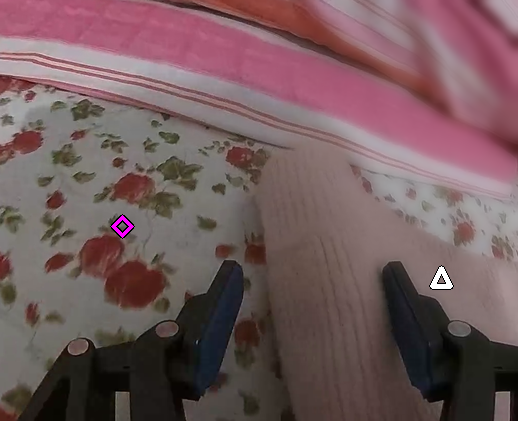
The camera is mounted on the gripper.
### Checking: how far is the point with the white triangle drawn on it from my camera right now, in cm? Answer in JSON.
{"result_cm": 14.1}

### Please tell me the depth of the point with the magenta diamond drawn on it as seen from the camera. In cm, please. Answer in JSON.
{"result_cm": 13.3}

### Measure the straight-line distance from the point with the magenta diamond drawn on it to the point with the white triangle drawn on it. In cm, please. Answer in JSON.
{"result_cm": 15.7}

